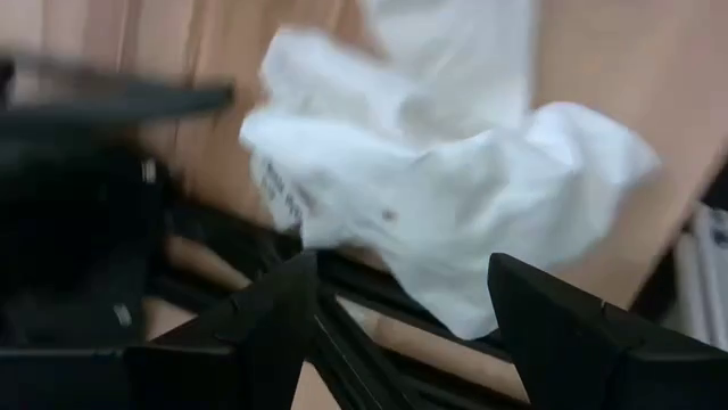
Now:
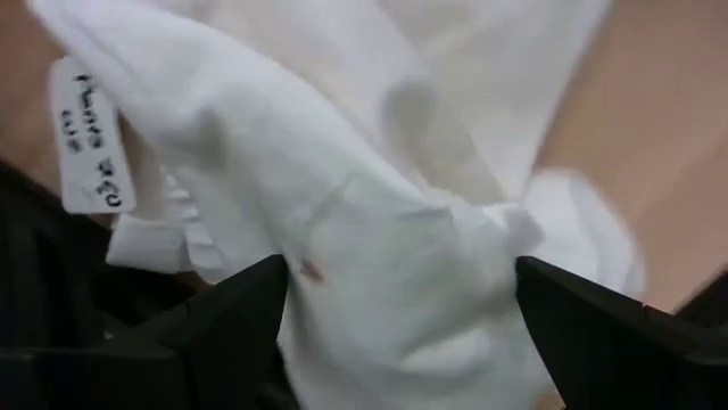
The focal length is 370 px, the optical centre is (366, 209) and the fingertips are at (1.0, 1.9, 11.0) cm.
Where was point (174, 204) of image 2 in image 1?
[322, 207]
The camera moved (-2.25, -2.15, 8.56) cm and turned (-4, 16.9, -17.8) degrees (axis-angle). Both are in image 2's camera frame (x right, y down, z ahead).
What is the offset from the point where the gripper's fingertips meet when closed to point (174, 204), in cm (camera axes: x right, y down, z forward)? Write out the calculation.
Match in image 1: (322, 207)
Lens distortion: too large to triangulate
Depth ≈ 13.0 cm
Right of the camera = (x - centre x) * depth / focal length = (174 - 366) * 13.0 / 370 = -6.7 cm
Down from the camera = (y - centre y) * depth / focal length = (204 - 209) * 13.0 / 370 = -0.2 cm
Offset = (right, down, depth) - fingertips = (-6.7, -0.2, 13.0) - (1.0, 1.9, 11.0) = (-7.7, -2.1, 2.0) cm
If I closed now, would that point be between the fingertips? no
